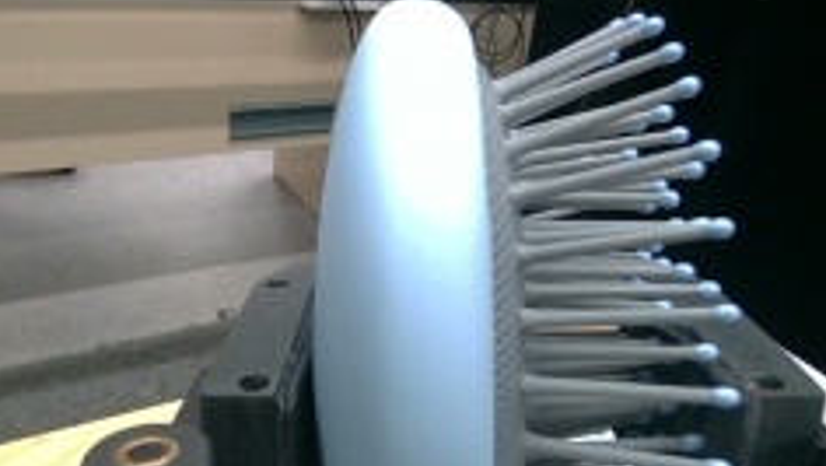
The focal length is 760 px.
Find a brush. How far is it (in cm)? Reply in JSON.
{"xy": [509, 306], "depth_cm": 7.7}
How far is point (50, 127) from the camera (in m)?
1.22
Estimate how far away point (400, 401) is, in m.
0.07
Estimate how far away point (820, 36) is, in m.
1.20
